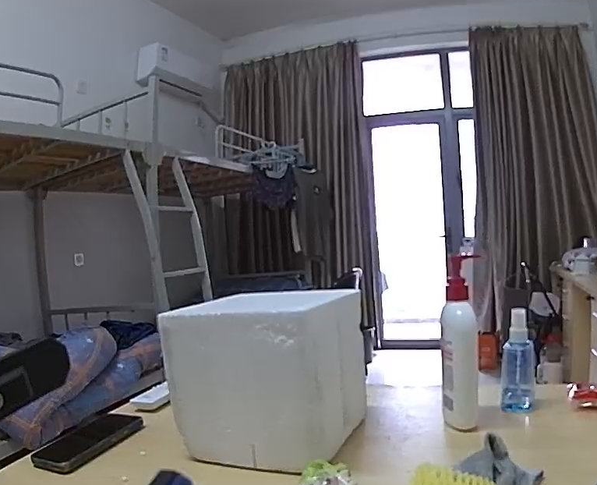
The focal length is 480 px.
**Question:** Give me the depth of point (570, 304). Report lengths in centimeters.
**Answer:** Around 234.2 cm.

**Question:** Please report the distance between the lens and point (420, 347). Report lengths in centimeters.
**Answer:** Approximately 384.1 cm.

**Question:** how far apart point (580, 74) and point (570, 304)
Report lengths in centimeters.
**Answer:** I'd say 209.1 cm.

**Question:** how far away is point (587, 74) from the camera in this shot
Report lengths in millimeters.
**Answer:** 3200 mm.

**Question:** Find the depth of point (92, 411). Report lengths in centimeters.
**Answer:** 161.9 cm from the camera.

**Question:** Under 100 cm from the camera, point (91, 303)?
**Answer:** No

